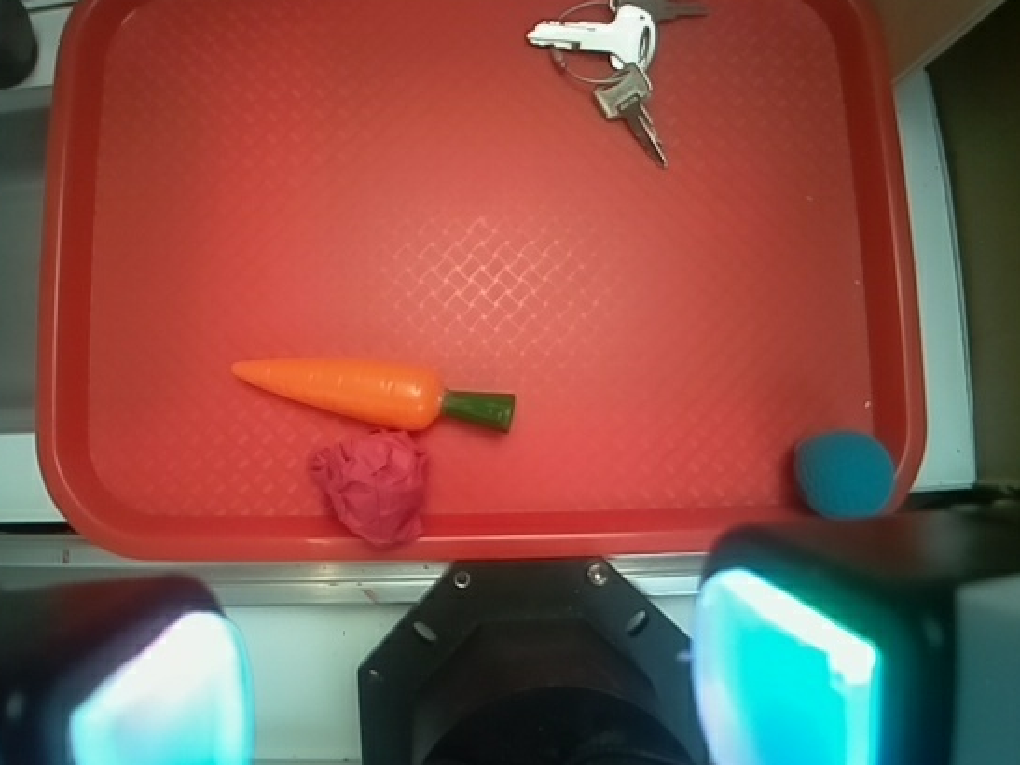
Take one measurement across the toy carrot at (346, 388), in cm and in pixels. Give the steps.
Physical size ≈ 12.7 cm
Edge pixels: (231, 369), (513, 416)
Apparent size = √((513 − 231)² + (416 − 369)²) = 286 px
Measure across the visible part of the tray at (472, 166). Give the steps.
Physical size ≈ 41.0 cm
Edge pixels: (43, 251), (910, 251)
Apparent size = 910 − 43 = 867 px
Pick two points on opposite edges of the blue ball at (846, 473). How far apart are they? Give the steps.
Physical size ≈ 4.2 cm
Edge pixels: (795, 473), (895, 473)
Apparent size = 895 − 795 = 100 px
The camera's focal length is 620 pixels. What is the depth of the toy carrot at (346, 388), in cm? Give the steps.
Depth = focal length × physical size ÷ apparent size = 620 × 12.7 ÷ 286 = 27.5 cm
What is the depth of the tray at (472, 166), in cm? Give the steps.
Depth = focal length × physical size ÷ apparent size = 620 × 41.0 ÷ 867 = 29.3 cm
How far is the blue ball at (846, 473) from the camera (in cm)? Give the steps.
Depth = focal length × physical size ÷ apparent size = 620 × 4.2 ÷ 100 = 26.0 cm
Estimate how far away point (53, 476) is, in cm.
26.2
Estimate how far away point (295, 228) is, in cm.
28.9
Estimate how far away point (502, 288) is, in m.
0.290
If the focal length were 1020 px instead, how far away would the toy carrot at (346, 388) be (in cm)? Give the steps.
Depth = focal length × physical size ÷ apparent size = 1020 × 12.7 ÷ 286 = 45.3 cm
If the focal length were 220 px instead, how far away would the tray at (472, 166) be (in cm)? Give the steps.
Depth = focal length × physical size ÷ apparent size = 220 × 41.0 ÷ 867 = 10.4 cm
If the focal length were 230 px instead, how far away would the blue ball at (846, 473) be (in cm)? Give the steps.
Depth = focal length × physical size ÷ apparent size = 230 × 4.2 ÷ 100 = 9.7 cm
